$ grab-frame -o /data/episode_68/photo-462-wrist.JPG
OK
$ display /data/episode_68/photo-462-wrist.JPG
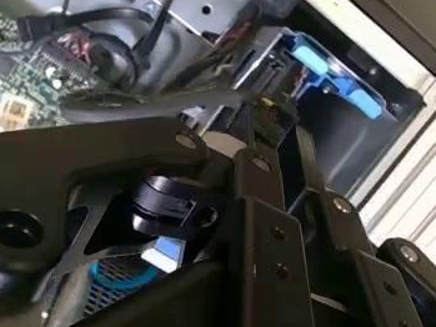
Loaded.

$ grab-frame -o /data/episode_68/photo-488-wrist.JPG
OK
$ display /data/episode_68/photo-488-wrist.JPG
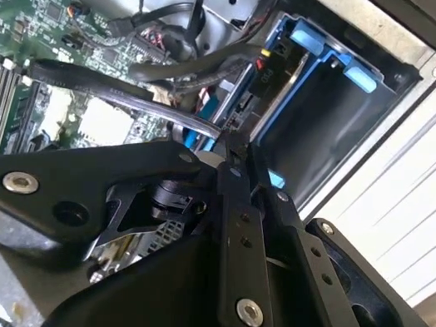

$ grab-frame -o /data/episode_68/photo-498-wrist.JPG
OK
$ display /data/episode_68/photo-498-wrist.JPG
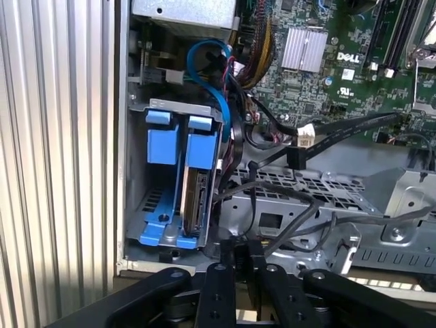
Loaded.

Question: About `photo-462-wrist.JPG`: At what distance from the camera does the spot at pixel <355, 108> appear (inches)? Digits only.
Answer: 10.7

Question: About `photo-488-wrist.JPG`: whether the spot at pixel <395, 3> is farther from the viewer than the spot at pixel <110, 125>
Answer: no

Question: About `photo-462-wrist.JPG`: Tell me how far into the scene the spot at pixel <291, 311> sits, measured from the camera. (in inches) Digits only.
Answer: 2.9

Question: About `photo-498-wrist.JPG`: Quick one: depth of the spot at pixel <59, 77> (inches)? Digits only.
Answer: 13.1

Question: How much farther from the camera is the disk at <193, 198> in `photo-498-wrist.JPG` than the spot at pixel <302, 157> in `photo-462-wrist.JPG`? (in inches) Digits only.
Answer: 3.2

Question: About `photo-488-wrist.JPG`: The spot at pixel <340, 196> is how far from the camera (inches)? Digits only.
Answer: 14.3

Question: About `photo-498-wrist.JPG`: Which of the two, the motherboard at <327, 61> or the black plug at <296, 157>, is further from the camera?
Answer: motherboard

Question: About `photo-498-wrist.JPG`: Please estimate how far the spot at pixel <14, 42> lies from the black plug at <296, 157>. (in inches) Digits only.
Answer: 14.2

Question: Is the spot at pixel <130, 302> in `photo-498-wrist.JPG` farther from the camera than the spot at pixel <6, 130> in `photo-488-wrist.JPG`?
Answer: no

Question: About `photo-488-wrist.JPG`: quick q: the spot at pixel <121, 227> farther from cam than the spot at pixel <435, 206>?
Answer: no

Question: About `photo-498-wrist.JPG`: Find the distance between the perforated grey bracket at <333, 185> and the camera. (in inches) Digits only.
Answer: 13.7

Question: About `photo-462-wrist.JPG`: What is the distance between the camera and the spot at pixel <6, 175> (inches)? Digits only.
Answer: 3.1

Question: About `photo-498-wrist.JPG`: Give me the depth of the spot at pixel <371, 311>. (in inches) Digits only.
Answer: 3.3

